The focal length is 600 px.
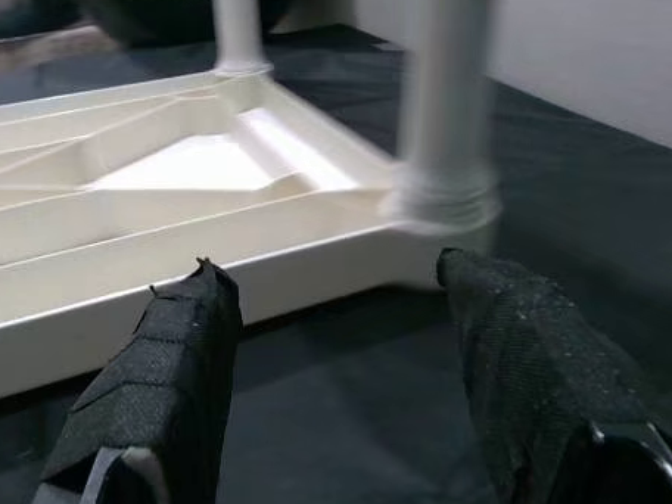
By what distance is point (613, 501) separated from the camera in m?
0.065

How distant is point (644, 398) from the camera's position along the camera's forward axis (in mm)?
68

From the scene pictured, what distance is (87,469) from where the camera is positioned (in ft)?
0.200

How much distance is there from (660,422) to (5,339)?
20.7cm

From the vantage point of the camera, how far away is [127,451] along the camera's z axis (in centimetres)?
6.1

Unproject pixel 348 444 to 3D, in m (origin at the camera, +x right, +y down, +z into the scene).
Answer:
(0.004, 0.065, 0.208)

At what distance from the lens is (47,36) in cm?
98.4

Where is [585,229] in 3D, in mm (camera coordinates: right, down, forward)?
(135, -13, 333)

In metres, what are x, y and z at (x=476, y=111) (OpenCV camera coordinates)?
(0.061, -0.062, 0.263)

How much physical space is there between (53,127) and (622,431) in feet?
1.437

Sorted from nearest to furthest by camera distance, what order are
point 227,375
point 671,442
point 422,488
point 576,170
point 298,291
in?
point 671,442 < point 227,375 < point 422,488 < point 298,291 < point 576,170

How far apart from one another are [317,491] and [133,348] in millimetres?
134

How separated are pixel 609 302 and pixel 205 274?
0.737 feet

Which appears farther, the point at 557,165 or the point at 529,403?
the point at 557,165

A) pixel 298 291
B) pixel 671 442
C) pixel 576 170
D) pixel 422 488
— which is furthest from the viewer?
pixel 576 170

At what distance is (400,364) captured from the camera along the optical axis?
0.241 m

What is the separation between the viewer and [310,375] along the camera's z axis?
0.776 feet

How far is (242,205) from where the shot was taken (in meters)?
0.318

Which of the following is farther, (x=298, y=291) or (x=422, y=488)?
(x=298, y=291)

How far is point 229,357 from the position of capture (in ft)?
0.304

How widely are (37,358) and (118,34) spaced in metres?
0.717

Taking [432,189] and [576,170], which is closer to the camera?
[432,189]
